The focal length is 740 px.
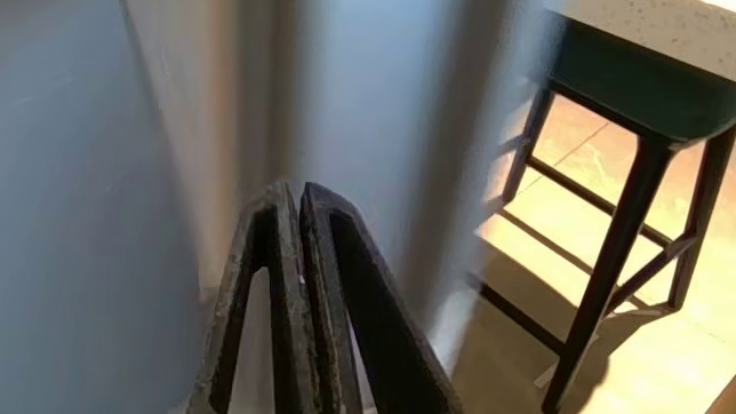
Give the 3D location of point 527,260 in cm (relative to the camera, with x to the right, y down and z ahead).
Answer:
(33.3, 11.6, 165.6)

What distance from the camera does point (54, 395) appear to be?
0.911 meters

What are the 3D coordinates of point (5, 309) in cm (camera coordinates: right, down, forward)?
(-41.2, 11.6, 76.9)

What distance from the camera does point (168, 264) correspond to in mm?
990

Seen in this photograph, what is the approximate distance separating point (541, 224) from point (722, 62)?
4.093 feet

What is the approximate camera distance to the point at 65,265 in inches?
32.31

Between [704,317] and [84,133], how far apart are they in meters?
1.280

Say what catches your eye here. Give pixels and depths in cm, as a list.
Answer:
- dark stool (642, 103): 92.0 cm

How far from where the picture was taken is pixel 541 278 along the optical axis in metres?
1.623

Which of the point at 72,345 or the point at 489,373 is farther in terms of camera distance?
the point at 489,373

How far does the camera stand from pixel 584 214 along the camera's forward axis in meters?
1.760

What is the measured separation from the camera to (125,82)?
2.528 feet

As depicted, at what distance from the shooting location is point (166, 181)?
0.901 meters

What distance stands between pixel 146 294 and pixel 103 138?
281mm

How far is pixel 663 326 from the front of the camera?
1.521m

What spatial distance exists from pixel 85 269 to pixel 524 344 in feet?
2.933
